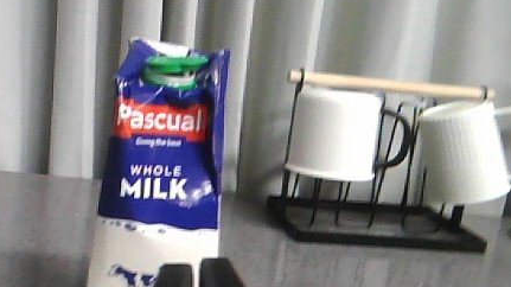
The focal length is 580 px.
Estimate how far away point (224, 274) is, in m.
0.110
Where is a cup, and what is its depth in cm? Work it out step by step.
Position in the image: (459, 134)
Edges: (472, 102), (481, 200)
Size in pixels = √((481 − 472)² + (200 − 102)²) = 98 px
Physical size ≈ 10.6 cm
Depth = focal length × physical size ÷ size in pixels = 580 × 10.6 ÷ 98 = 62.7 cm
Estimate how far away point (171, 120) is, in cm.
31.0
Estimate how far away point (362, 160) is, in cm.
59.7
